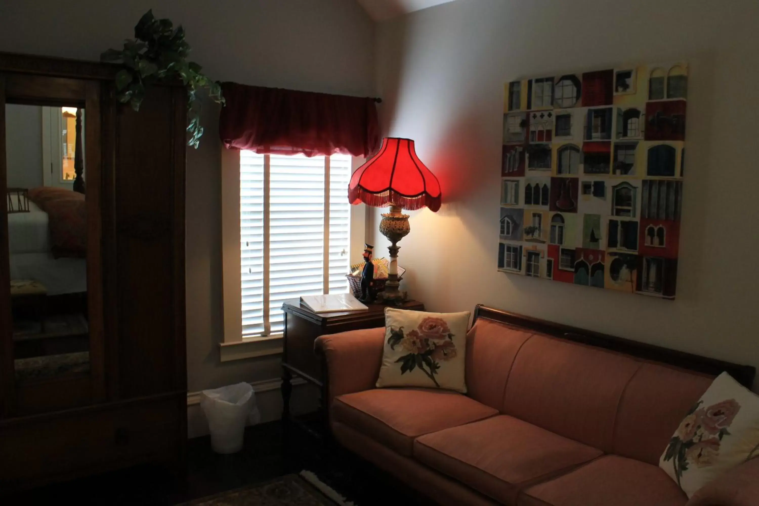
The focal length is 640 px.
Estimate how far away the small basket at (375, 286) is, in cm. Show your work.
Opposite edges: (345, 275), (387, 279)
True size: about 24.0 cm
Size in pixels = sqrt((387 - 345)^2 + (279 - 275)^2) = 42 px
Depth = focal length * true size / size in pixels = 640 * 24.0 / 42 = 365.7 cm
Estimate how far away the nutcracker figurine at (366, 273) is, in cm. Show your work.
Opposite edges: (369, 245), (365, 302)
True size: about 32.6 cm
Size in pixels = sqrt((369 - 365)^2 + (302 - 245)^2) = 57 px
Depth = focal length * true size / size in pixels = 640 * 32.6 / 57 = 366.0 cm
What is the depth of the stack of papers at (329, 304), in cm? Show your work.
Opposite edges: (300, 297), (367, 308)
True size: about 36.9 cm
Size in pixels = sqrt((367 - 300)^2 + (308 - 297)^2) = 68 px
Depth = focal length * true size / size in pixels = 640 * 36.9 / 68 = 347.3 cm
